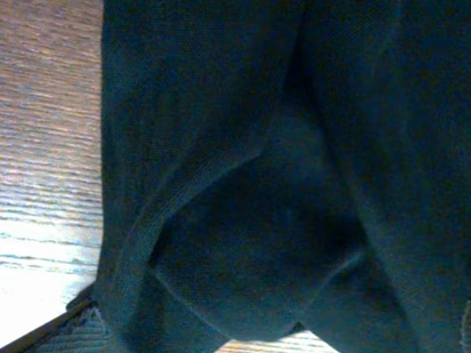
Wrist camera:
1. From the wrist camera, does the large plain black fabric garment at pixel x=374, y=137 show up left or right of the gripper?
Right
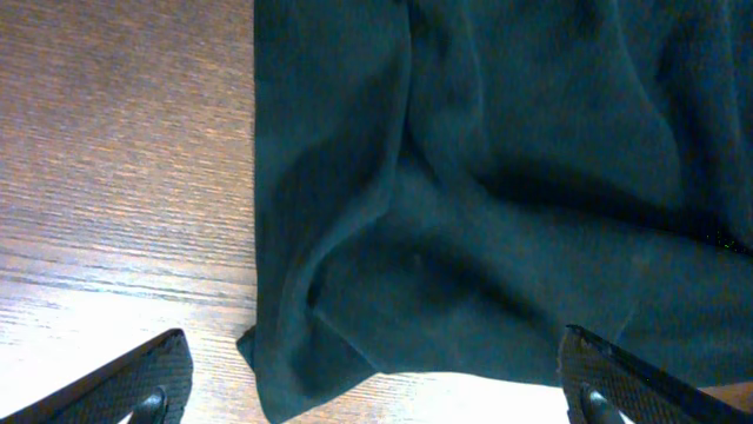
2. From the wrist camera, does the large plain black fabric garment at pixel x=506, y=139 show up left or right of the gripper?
Right
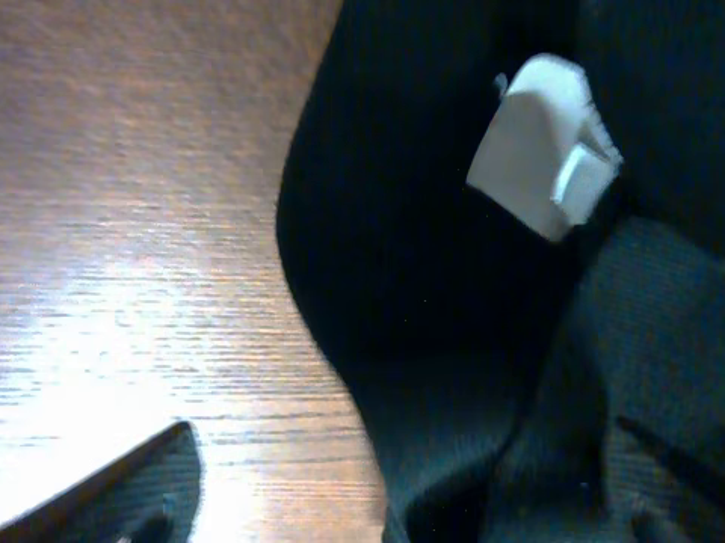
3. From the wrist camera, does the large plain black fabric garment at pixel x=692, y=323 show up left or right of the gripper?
Right
